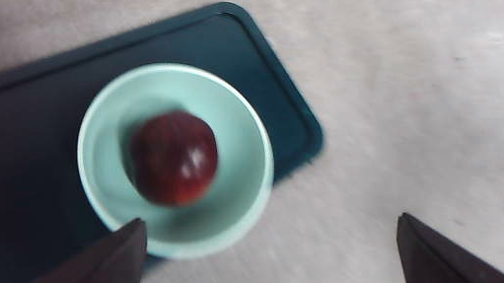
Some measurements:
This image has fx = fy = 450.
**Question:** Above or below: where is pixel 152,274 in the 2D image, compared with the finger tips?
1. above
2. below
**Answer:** 2

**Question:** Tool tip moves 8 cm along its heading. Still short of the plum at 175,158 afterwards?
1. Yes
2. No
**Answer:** 1

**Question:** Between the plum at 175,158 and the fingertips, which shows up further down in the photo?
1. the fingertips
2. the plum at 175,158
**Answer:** 1

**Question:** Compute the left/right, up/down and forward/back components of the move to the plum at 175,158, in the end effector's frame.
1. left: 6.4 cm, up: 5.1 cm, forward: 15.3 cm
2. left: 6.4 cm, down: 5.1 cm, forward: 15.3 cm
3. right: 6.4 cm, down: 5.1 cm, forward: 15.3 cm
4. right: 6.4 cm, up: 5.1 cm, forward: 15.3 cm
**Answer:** 2

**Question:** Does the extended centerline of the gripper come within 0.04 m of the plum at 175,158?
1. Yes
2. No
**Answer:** 2

